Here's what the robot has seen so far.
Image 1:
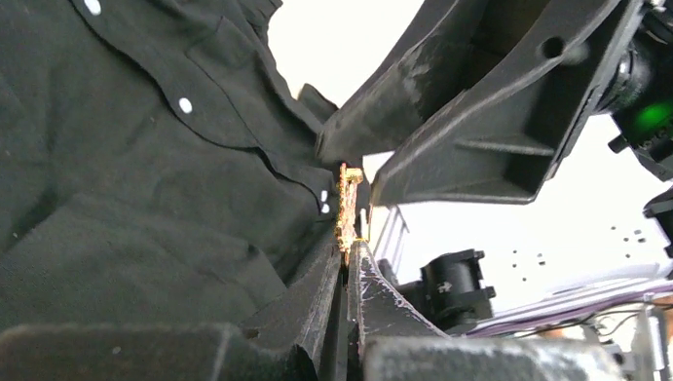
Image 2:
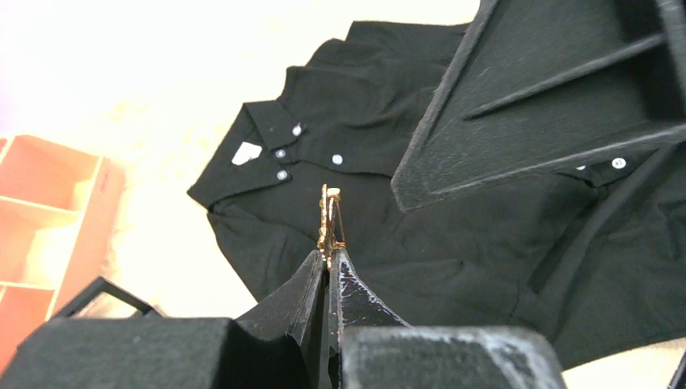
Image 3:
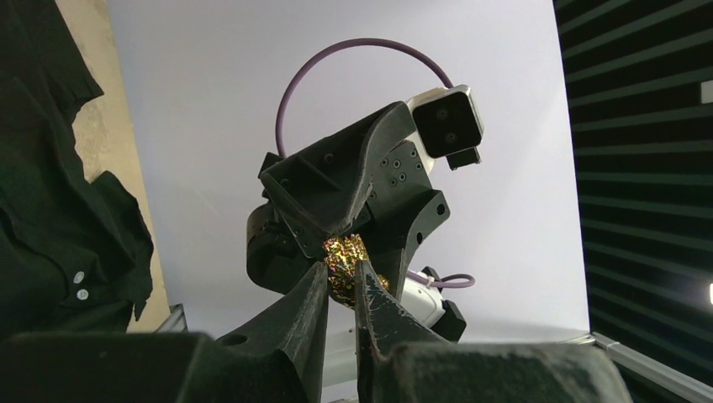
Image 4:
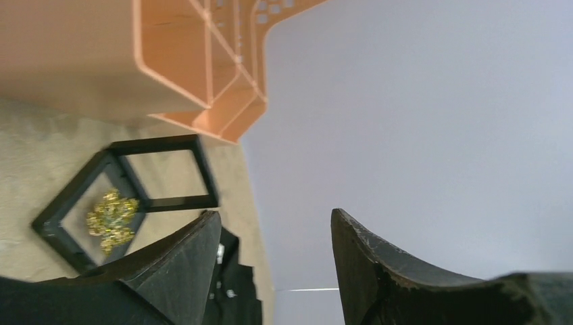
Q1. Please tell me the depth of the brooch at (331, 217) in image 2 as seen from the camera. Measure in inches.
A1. Estimated at 5.2 inches.

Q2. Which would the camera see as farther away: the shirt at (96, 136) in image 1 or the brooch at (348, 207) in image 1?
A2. the shirt

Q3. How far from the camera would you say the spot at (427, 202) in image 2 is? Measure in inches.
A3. 4.5 inches or so.

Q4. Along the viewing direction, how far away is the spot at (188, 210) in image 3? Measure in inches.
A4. Estimated at 27.5 inches.

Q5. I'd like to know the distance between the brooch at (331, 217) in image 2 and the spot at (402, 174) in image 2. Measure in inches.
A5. Straight line: 1.3 inches.

